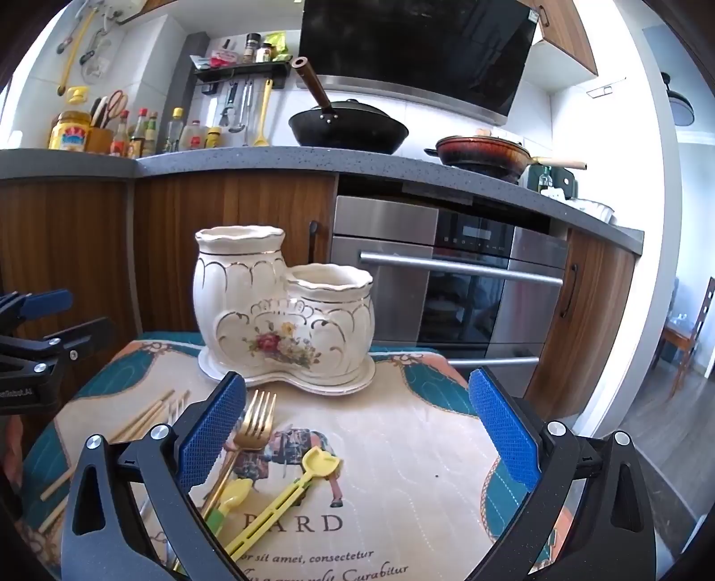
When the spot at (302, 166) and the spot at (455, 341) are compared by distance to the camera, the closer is the spot at (302, 166).
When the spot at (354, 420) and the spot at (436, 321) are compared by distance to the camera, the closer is the spot at (354, 420).
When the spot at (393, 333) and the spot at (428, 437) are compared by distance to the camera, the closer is the spot at (428, 437).
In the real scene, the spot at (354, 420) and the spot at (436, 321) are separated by 15.6 inches, point to point.
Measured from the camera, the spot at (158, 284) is 19.8 inches away.
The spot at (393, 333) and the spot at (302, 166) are 14.9 inches apart.
